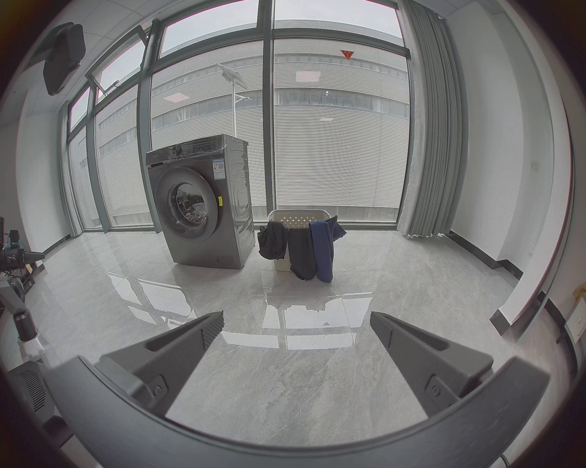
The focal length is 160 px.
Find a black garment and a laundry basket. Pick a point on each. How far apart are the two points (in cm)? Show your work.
Black garment: pixel (300, 241), depth ≈ 87.6 cm
Laundry basket: pixel (294, 218), depth ≈ 110.7 cm
Offset in the image plane ≈ 15.3 cm
Depth offset = 110.7 - 87.6 = 23.1 cm
Total distance = √(offset in the image plane² + depth offset²) = √(15.3² + 23.1²) = 27.7 cm
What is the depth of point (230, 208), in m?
0.842
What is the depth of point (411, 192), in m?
1.299
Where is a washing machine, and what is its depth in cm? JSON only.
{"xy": [200, 182], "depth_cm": 75.2}
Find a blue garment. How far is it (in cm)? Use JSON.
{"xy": [326, 231], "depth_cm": 83.9}
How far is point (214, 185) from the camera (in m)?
0.783
